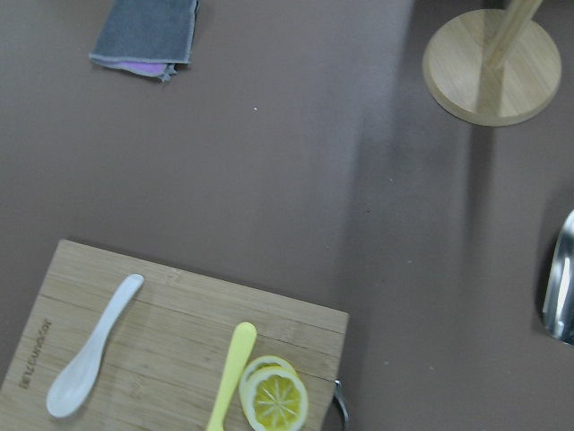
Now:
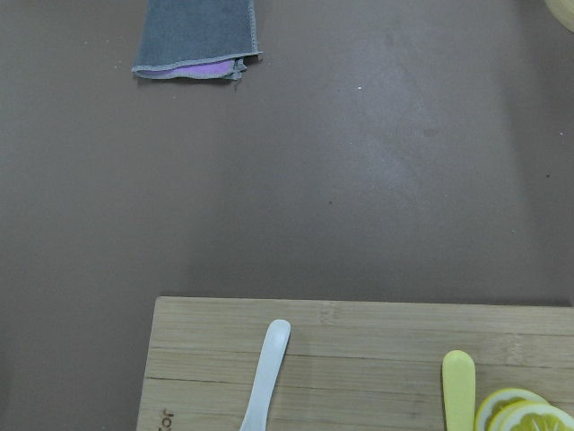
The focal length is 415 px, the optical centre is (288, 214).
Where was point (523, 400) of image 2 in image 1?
[278, 365]
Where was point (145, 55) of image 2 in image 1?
[101, 45]
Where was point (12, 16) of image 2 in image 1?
out of view
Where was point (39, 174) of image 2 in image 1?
[2, 126]
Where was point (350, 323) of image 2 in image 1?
[185, 288]
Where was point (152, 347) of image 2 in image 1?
[48, 275]
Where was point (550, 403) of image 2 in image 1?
[296, 372]
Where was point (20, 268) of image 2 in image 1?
out of view
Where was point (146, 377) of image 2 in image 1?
[40, 294]
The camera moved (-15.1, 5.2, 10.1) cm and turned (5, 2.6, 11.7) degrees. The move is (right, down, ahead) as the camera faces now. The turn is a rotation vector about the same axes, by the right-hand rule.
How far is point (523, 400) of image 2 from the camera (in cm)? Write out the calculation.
In image 1: (278, 365)
Lens distortion: small
Corrected for the turn = (278, 365) rotated by (-5, -2.6, -11.7) degrees = (294, 408)
Disparity in x = 294 - 523 = -229 px
Pixels from centre = 294 - 288 = 6 px
Depth = (focal length · move right - pixels from centre · move ahead) / disparity = (415 · (-15.1) - 6 · 10.1) / (-229) = (-6266.5 - 60.6) / (-229) = -6327.1 / (-229) = 27.6 cm
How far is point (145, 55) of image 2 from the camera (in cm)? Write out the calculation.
In image 1: (101, 45)
Lens distortion: small
Corrected for the turn = (101, 45) rotated by (-5, -2.6, -11.7) degrees = (57, 125)
Disparity in x = 57 - 145 = -88 px
Pixels from centre = 57 - 288 = -231 px
Depth = (focal length · move right - pixels from centre · move ahead) / disparity = (415 · (-15.1) - (-231) · 10.1) / (-88) = (-6266.5 - (-2333.1)) / (-88) = -3933.4 / (-88) = 44.7 cm
